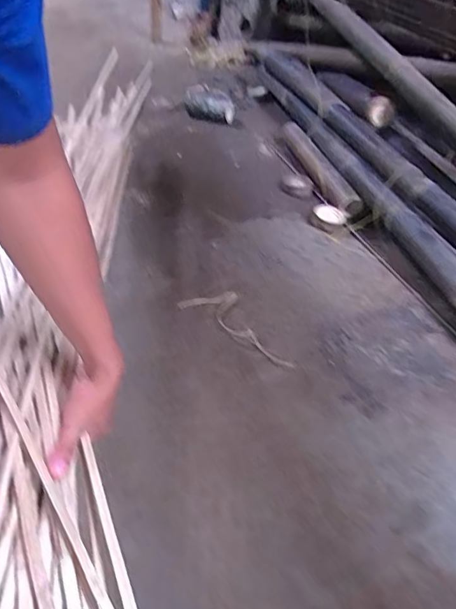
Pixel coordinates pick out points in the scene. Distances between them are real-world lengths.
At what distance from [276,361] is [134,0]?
1.909 meters

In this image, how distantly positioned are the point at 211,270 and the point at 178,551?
0.608 metres

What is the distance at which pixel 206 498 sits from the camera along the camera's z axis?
677mm

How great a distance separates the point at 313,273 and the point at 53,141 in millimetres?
778

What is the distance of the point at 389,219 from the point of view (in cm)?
109.6

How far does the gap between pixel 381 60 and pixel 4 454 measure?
1435 mm

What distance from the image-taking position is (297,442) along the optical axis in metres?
0.746

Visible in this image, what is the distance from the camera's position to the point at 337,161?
1267 millimetres

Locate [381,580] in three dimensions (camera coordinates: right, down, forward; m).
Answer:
(0.214, 0.383, 0.601)

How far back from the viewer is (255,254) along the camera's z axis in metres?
1.101

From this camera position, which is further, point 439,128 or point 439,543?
point 439,128

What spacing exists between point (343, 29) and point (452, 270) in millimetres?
968

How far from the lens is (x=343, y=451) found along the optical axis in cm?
73.9

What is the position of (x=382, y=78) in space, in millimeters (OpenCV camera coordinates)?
(477, -696, 1335)

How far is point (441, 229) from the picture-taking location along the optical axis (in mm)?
999

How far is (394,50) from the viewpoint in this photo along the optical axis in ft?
4.174

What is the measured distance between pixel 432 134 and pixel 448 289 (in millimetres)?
517

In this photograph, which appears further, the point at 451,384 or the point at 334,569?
the point at 451,384

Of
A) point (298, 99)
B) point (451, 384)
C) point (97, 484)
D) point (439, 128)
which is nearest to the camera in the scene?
point (97, 484)

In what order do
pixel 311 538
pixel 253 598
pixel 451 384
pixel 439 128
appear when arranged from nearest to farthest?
pixel 253 598 < pixel 311 538 < pixel 451 384 < pixel 439 128

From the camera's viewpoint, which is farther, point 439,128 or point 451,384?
point 439,128

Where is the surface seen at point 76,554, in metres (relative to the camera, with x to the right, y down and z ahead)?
(-0.151, 0.249, 0.432)

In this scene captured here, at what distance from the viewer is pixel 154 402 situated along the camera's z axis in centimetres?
79.2
